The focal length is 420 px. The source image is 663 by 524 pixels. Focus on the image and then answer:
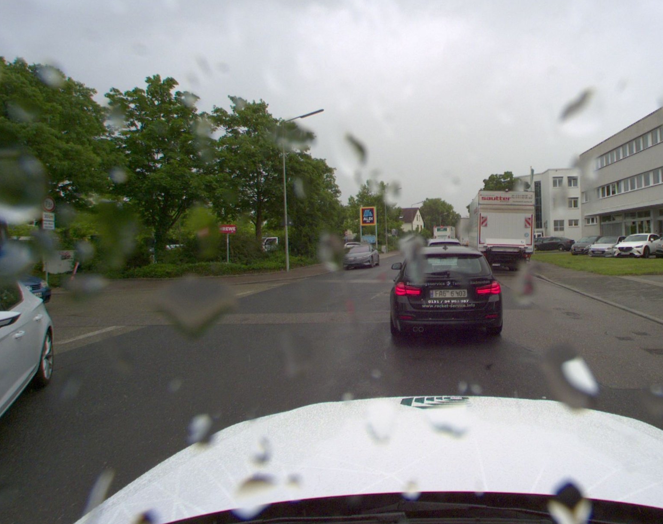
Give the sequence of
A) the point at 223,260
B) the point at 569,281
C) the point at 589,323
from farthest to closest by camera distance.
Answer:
the point at 223,260
the point at 569,281
the point at 589,323

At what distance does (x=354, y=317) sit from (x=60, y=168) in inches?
519

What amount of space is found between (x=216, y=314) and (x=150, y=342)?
2604mm

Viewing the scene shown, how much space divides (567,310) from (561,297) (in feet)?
6.95

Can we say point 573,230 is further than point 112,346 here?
Yes

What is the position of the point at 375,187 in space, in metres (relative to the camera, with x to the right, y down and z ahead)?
(7.35, -11.95, 66.96)

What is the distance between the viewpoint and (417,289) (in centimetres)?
584

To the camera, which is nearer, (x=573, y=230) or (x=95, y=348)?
(x=95, y=348)

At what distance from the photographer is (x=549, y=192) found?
6350cm

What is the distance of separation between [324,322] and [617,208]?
40.4m

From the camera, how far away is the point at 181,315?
1036 cm

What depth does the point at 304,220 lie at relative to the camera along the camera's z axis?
3186 centimetres

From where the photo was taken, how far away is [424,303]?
583cm

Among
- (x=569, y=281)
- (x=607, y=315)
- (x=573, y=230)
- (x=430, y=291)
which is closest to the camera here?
(x=430, y=291)

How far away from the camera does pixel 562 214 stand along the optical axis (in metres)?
63.0

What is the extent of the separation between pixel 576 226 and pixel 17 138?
225 ft

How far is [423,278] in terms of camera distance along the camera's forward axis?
5761 mm

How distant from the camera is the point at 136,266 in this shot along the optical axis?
23889 mm

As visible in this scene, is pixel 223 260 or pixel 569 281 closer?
pixel 569 281

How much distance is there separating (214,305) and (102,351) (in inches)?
182

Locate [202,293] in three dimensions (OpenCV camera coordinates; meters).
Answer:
(-4.06, 0.99, 15.30)

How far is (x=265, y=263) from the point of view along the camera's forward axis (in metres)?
24.6

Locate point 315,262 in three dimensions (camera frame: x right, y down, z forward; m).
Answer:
(-0.85, -0.02, 30.29)
